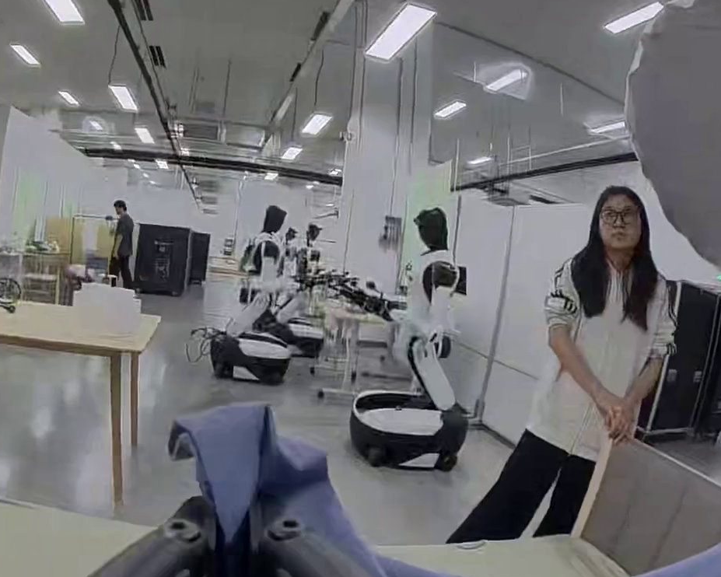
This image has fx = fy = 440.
Is the spot at (491, 97) at a shallower depth than the spot at (318, 4)?
A. Yes B. No
B
Let me know how far beyond the spot at (444, 504) the spot at (311, 68) sits along the viewing direction.
A. 29.3ft B. 14.5ft
B
For my depth test, please say which of the spot at (169, 334) and the spot at (314, 21) is the farther object.
A. the spot at (169, 334) B. the spot at (314, 21)
B
What is the depth value of the spot at (471, 431)?
A. 11.3ft B. 24.1ft
A
